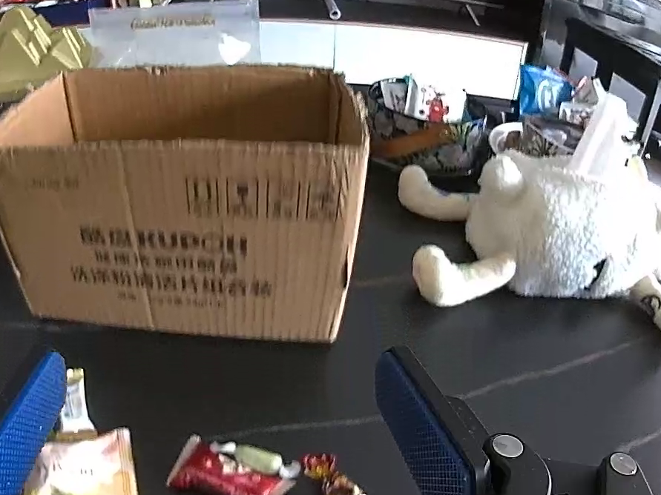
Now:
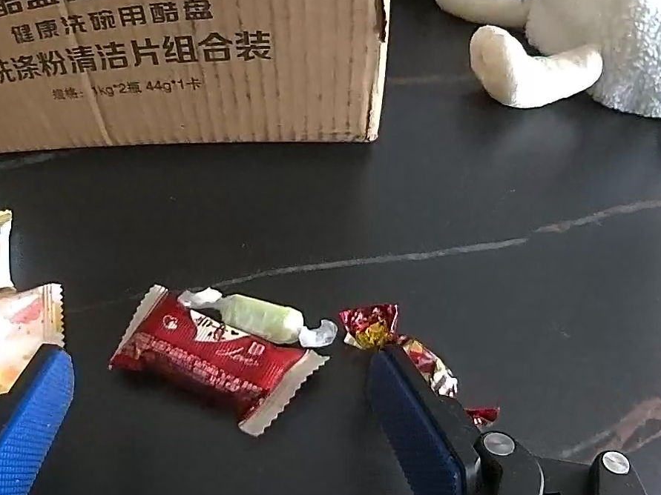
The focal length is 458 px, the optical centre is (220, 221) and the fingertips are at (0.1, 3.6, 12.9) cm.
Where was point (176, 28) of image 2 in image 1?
[213, 274]
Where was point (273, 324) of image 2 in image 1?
[265, 463]
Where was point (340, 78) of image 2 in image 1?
[315, 310]
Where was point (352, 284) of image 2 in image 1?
[310, 440]
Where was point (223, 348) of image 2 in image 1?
[238, 477]
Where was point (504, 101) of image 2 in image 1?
[433, 302]
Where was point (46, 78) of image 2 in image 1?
[115, 285]
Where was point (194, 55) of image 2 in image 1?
[222, 290]
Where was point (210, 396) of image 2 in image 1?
out of view
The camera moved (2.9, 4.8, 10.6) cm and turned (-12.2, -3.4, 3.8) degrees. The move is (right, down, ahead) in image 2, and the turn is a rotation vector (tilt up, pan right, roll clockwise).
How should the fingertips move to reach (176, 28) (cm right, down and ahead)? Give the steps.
In image 1: (213, 274)
Lens distortion: too large to triangulate
Depth by eye ≈ 16.7 cm
Right of the camera ≈ -1.7 cm
Down from the camera ≈ -7.6 cm
From the fingertips = (right, down, depth) − fingertips = (-1.7, -7.6, 16.7) − (0.1, 3.6, 12.9) = (-1.8, -11.2, 3.8) cm
Between the fingers? no
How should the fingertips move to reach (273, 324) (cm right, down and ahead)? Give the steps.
In image 1: (265, 463)
Lens distortion: too large to triangulate
Depth by eye ≈ 13.8 cm
Right of the camera = (x − centre x) × depth ÷ focal length = (273 − 220) × 13.8 ÷ 458 = 1.6 cm
Down from the camera = (y − centre y) × depth ÷ focal length = (324 − 221) × 13.8 ÷ 458 = 3.1 cm
From the fingertips = (right, down, depth) − fingertips = (1.6, 3.1, 13.8) − (0.1, 3.6, 12.9) = (1.5, -0.5, 0.9) cm
Between the fingers? maybe
